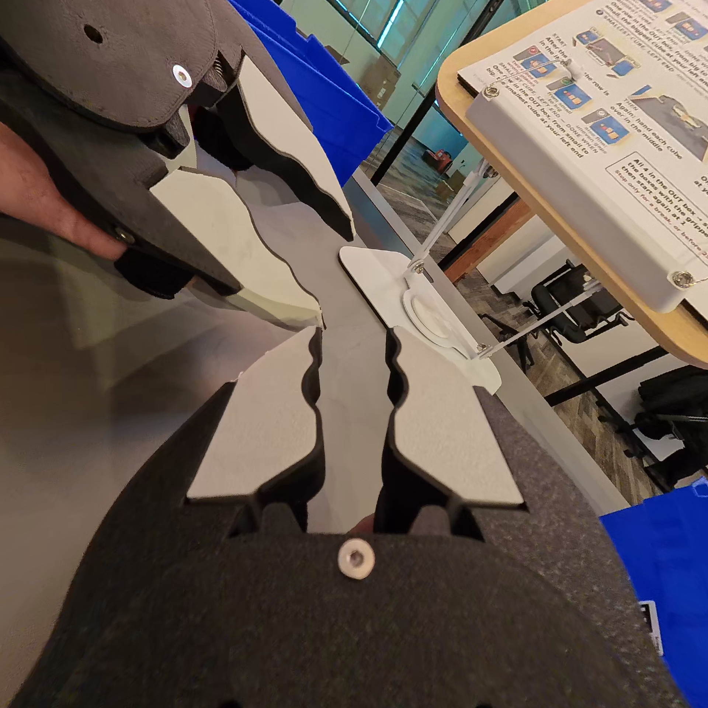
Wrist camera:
I'd like the distance from the camera to pixel column 697, row 206.
218 millimetres
How far back from the lens is pixel column 55, row 260?
147 millimetres
is pixel column 314, row 487 more distant from the lens than pixel column 406, row 352
nope
Distance of pixel column 135, row 95 from the lens?
86 millimetres
Which one's nearer, pixel column 658, row 325 or pixel column 47, row 556?
pixel column 47, row 556
Pixel column 135, row 95 is how far from pixel column 658, row 325?
299 millimetres
